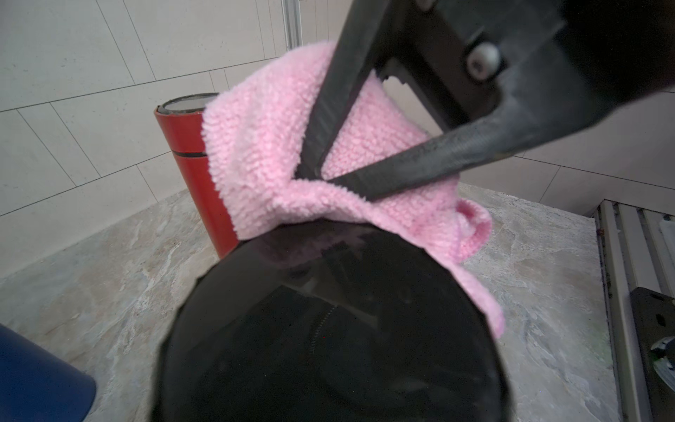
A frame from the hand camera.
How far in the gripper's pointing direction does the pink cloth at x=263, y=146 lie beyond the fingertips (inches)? 0.3 inches
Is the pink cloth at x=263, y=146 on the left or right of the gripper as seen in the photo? left
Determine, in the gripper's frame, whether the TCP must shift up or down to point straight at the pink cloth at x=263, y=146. up
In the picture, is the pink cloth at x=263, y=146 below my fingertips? no
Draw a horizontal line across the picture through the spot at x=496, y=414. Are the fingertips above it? yes
